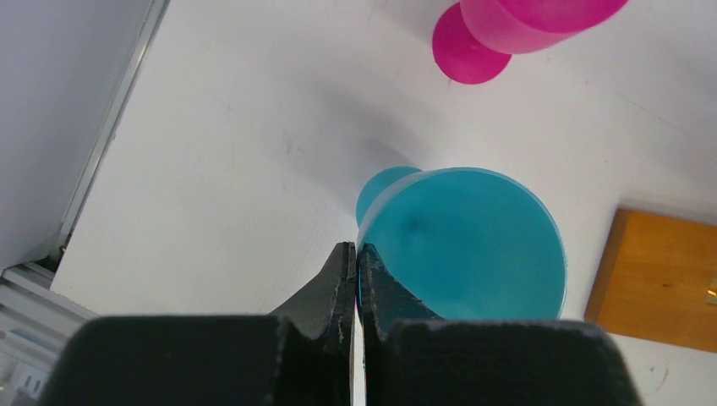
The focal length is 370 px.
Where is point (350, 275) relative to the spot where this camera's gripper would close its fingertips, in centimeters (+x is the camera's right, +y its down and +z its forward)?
(-0.2, 0.1, -4.3)

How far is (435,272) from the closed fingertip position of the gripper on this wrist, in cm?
5.0

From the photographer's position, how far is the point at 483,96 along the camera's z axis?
35.2 cm

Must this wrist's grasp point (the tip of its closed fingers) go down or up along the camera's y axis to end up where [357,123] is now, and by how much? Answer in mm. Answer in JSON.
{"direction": "up", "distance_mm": 100}

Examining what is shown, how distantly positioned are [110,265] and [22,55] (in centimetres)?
20.9

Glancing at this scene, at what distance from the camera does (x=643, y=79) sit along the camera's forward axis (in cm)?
34.2

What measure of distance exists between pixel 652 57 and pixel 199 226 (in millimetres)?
472

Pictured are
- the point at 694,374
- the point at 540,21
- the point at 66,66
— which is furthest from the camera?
the point at 694,374

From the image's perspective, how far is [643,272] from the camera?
1.138ft

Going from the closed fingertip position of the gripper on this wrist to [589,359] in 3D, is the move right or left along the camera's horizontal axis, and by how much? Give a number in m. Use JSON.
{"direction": "right", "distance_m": 0.021}

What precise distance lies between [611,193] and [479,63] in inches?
7.17

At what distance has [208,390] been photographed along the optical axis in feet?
0.096

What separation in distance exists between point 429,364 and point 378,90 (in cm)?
34.7

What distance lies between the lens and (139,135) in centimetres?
36.9

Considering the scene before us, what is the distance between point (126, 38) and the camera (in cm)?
36.3

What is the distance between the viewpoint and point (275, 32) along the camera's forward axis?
1.149 ft

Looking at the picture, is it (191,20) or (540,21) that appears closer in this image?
(540,21)

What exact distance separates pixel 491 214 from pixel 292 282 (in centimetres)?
26.9

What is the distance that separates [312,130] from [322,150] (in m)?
0.022

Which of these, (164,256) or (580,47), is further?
(164,256)

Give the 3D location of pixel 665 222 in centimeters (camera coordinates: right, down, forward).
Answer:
(28.4, 1.4, 34.0)

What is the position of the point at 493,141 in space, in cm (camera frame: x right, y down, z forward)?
(12.6, -6.4, 35.7)

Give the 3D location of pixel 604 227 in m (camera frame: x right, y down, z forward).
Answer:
(0.239, 0.020, 0.362)

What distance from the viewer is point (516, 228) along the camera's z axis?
15.5 centimetres

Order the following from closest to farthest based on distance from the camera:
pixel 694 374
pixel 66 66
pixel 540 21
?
1. pixel 540 21
2. pixel 66 66
3. pixel 694 374

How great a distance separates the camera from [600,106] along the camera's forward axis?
348 millimetres
